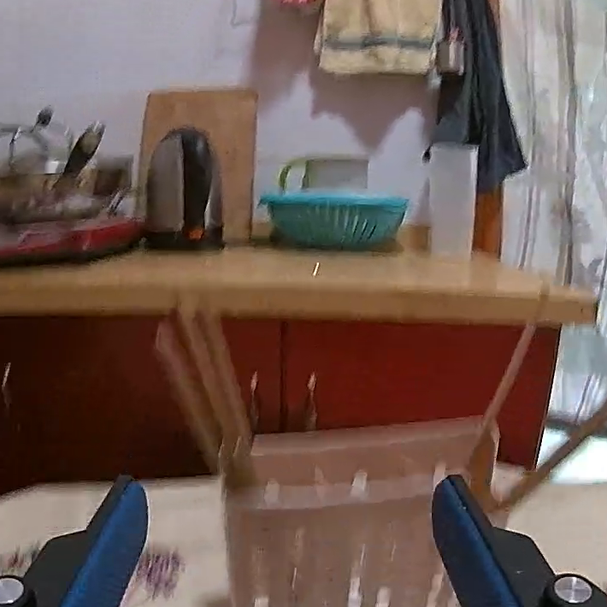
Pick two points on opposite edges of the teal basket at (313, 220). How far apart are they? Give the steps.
True span: about 24.3 cm
Edge pixels: (266, 194), (394, 236)
Span in pixels = sqrt((394 - 266)^2 + (236 - 194)^2) = 135 px
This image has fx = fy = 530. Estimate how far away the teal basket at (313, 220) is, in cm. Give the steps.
Depth = focal length * true span / span in pixels = 530 * 24.3 / 135 = 95.4 cm
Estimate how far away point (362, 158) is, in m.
0.97
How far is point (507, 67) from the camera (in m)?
1.21
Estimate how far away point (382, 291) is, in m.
0.62
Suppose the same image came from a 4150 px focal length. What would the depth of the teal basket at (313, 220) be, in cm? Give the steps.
Depth = focal length * true span / span in pixels = 4150 * 24.3 / 135 = 747.0 cm
